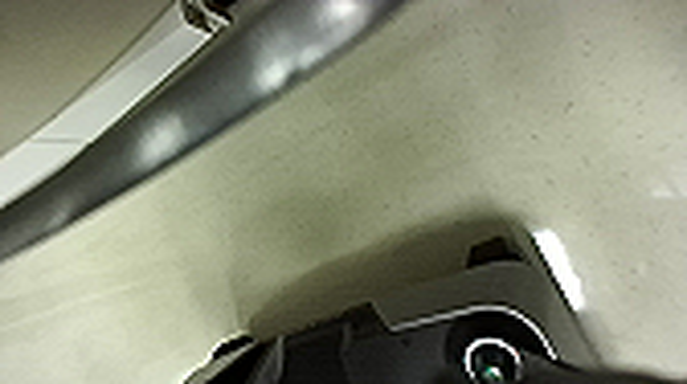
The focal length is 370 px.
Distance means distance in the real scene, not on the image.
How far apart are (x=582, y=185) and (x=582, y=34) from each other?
0.232 metres

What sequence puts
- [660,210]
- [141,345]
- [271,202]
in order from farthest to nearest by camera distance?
[141,345], [271,202], [660,210]

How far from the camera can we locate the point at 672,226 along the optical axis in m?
0.531

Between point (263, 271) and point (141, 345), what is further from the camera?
point (141, 345)

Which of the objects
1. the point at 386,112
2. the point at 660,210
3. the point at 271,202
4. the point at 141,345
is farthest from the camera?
the point at 141,345

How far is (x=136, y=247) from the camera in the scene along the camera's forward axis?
101.7 cm

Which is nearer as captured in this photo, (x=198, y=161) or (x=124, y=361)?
(x=198, y=161)

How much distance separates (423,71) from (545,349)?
0.488m

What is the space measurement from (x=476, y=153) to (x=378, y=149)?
0.581 feet

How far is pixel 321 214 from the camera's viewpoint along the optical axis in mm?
765

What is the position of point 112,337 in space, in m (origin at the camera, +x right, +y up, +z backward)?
(-0.681, -0.431, -1.093)

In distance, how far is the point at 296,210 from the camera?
0.789m

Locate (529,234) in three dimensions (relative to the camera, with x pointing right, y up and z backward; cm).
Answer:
(30.8, -7.1, -60.8)

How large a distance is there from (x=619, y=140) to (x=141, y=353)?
4.001 feet

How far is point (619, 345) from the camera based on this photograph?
56.3 centimetres

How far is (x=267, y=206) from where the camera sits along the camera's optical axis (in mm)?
819

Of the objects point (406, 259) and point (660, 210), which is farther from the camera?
point (406, 259)

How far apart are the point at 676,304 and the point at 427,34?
566 millimetres

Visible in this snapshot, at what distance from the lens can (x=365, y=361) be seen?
1.421 feet

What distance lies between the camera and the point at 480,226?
25.21 inches

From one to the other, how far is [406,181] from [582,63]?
330 mm

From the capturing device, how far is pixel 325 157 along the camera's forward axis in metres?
0.754

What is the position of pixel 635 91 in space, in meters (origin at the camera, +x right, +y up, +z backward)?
(0.431, 0.148, -0.543)
